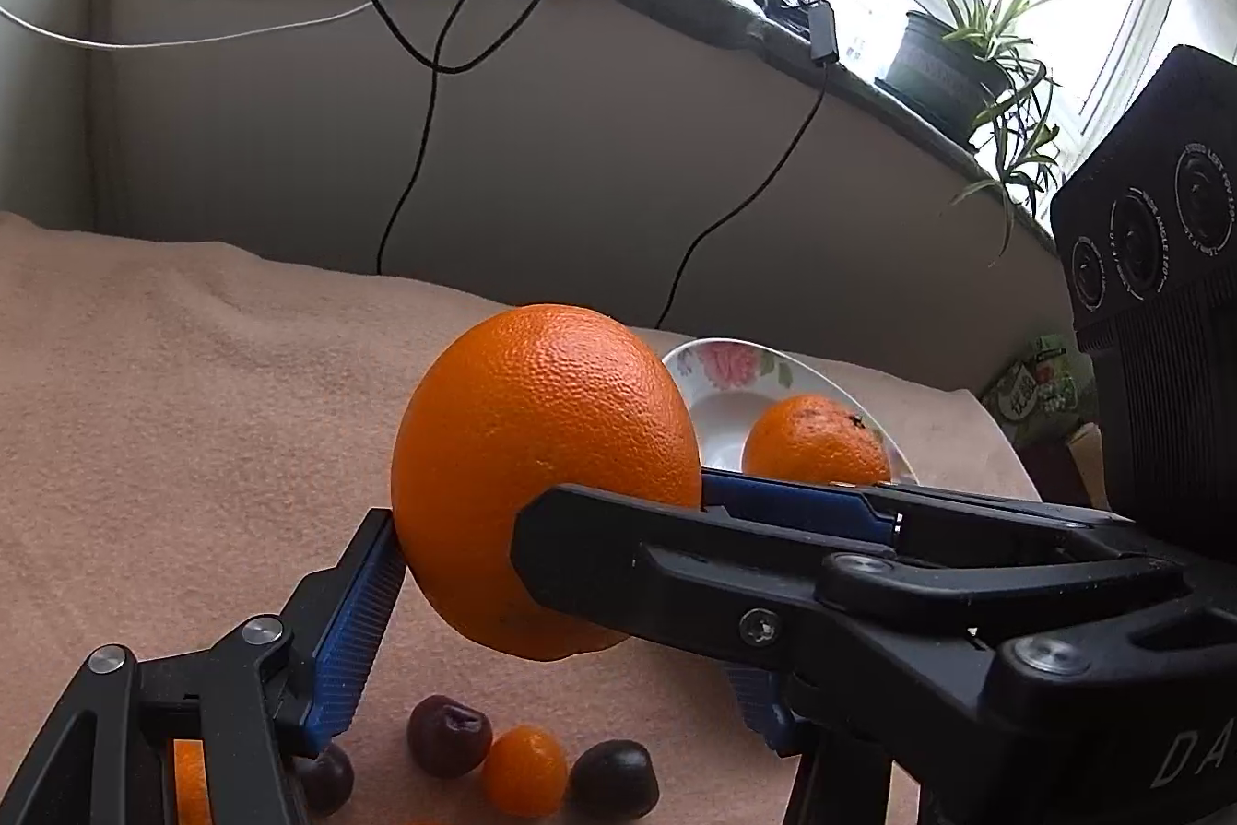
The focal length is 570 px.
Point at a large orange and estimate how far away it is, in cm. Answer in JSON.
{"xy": [536, 400], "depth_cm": 9.6}
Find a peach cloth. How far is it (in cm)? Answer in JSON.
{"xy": [85, 441], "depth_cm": 15.7}
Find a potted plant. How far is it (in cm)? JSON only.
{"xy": [965, 76], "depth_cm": 41.1}
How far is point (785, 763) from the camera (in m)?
0.161
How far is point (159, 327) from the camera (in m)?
0.204
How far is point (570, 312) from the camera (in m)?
0.115
